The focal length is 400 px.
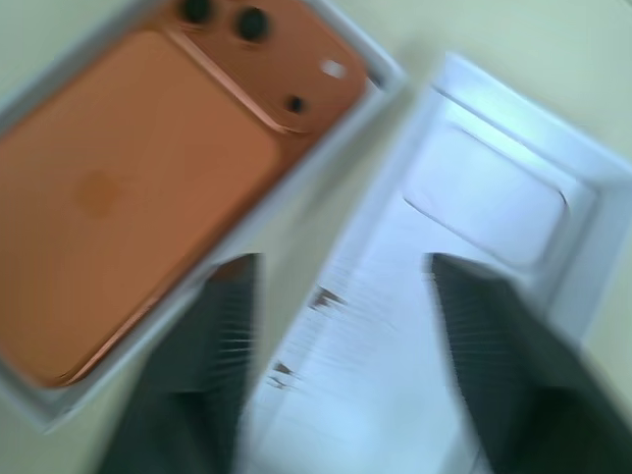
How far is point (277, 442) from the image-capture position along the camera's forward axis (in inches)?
6.52

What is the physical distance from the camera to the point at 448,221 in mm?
189

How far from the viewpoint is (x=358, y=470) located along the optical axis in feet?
0.553

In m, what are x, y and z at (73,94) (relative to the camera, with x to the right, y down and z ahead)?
(-0.090, -0.053, 0.147)

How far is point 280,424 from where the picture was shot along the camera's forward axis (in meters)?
0.166

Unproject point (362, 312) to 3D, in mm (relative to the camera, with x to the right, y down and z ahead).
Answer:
(20, 33, 176)

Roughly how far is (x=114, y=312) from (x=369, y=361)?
0.336ft

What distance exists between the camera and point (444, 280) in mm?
95

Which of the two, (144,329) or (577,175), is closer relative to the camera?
(144,329)

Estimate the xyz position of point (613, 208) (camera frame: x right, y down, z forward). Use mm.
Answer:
(149, -14, 201)

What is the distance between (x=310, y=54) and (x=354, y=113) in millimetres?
29

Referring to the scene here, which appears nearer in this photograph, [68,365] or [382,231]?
[68,365]

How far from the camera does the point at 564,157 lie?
196mm

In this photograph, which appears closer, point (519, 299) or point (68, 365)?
point (519, 299)

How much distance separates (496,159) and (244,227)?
5.02 inches

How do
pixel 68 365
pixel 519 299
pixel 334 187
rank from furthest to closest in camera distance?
pixel 334 187
pixel 68 365
pixel 519 299

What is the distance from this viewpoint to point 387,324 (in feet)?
0.576

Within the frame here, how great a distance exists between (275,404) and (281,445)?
0.017m

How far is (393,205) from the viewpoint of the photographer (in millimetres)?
187

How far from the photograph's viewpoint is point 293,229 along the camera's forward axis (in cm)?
17.3

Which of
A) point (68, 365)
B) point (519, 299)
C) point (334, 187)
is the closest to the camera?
point (519, 299)

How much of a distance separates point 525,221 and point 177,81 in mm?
168

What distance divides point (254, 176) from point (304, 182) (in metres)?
0.026
